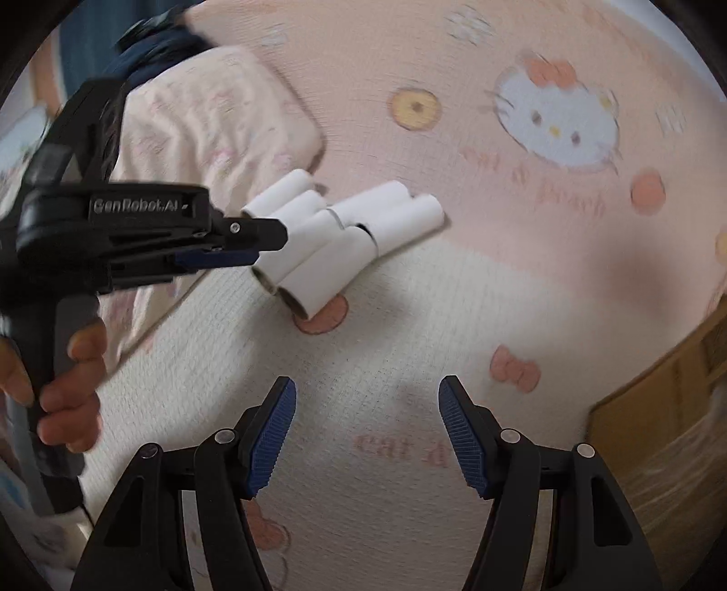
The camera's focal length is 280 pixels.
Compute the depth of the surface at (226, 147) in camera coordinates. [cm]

roughly 29.6 cm

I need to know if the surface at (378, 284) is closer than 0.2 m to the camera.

no

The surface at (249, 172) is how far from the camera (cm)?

roughly 31.5 cm

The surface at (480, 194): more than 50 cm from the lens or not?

no

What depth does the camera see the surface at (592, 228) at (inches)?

roughly 11.0 in

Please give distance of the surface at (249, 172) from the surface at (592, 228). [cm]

roughly 47.9 cm

